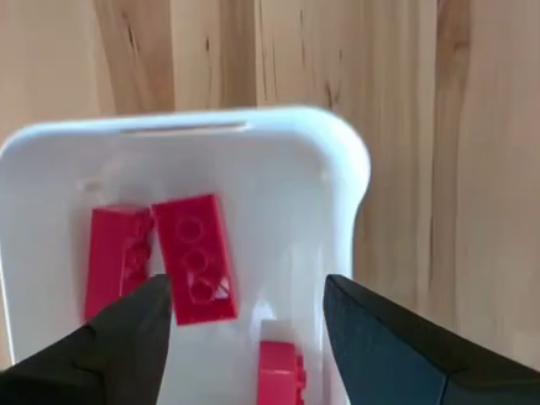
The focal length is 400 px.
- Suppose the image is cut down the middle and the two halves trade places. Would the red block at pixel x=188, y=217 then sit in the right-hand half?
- Yes
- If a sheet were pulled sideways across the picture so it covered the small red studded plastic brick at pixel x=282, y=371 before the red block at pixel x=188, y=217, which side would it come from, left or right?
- Right
